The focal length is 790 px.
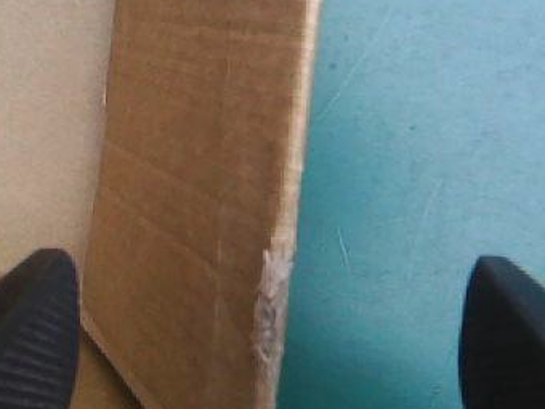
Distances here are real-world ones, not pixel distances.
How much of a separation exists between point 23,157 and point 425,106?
0.126m

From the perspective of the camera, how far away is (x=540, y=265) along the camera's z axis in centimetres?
25.6

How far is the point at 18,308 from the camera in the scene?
100 millimetres

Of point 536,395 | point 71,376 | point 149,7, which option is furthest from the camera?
point 149,7

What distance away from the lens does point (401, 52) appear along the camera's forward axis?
245mm

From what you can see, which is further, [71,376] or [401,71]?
[401,71]

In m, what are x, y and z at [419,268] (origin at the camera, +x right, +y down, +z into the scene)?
(0.046, 0.020, 0.256)

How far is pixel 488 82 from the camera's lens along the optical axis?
0.247 meters

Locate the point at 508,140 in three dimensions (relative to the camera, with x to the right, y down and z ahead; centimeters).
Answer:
(7.4, -2.0, 25.0)

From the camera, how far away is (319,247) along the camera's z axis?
254 mm

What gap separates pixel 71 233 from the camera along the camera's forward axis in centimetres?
24.9

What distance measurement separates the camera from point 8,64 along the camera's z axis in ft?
0.789

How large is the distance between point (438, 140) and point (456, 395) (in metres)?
0.081

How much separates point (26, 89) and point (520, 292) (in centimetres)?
17.9

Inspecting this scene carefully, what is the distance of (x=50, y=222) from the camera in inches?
9.78

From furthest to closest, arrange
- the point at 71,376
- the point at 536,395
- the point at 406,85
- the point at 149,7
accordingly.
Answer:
the point at 406,85, the point at 149,7, the point at 71,376, the point at 536,395

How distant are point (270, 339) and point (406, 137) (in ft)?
0.407

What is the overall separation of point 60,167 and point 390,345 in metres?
0.118

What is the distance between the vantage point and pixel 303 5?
13.4 cm

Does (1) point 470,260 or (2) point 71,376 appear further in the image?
(1) point 470,260

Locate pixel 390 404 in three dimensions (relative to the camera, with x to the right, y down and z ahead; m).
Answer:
(0.037, 0.062, 0.262)

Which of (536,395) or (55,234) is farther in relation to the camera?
(55,234)

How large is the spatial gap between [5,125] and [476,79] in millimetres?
147
